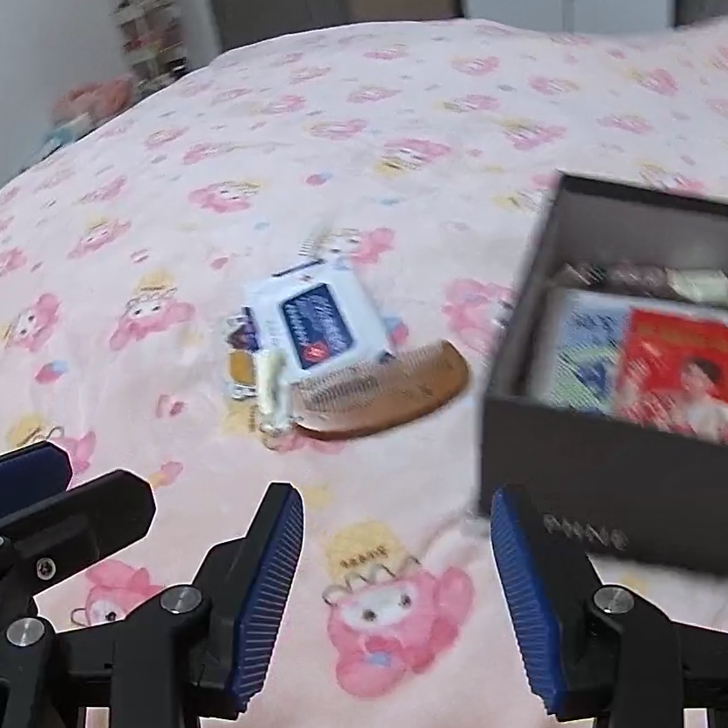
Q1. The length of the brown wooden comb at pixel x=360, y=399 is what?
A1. close to 12.3 centimetres

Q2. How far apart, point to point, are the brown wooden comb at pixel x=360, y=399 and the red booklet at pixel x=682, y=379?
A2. It comes to 21.0 centimetres.

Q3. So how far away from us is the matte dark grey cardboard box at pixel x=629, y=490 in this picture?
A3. The camera is 23.1 centimetres from the matte dark grey cardboard box at pixel x=629, y=490.

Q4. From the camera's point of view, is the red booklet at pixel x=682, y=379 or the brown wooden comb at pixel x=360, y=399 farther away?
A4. The brown wooden comb, by depth.

